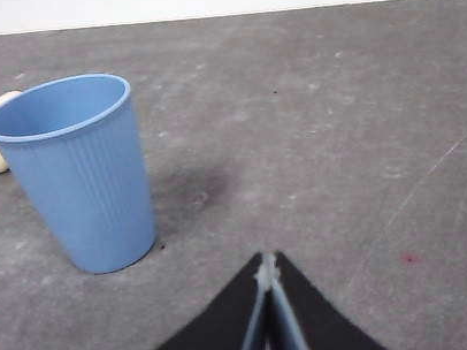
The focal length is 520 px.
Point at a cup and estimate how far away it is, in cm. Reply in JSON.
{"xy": [67, 138], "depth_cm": 24.3}
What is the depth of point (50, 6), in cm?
82.7
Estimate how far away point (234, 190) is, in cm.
38.5
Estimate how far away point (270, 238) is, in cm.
33.2
